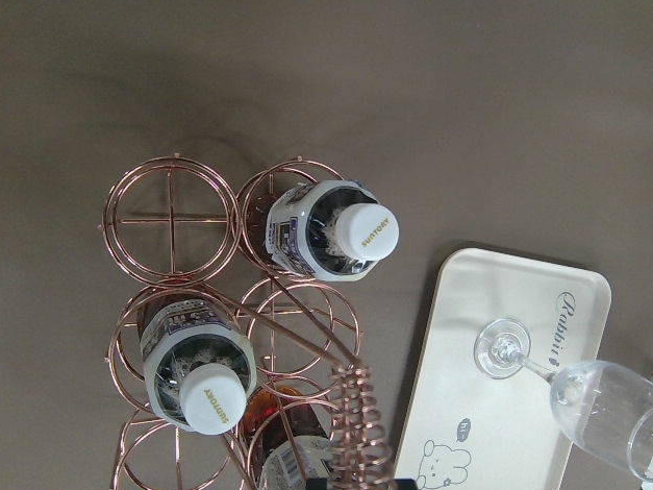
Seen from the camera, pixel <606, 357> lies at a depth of 57.9 cm.
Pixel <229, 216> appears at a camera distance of 43.1 cm.
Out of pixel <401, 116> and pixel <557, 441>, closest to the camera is pixel <401, 116>.
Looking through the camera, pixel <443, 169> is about 49.0 cm away.
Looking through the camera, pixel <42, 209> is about 40.2 cm away.
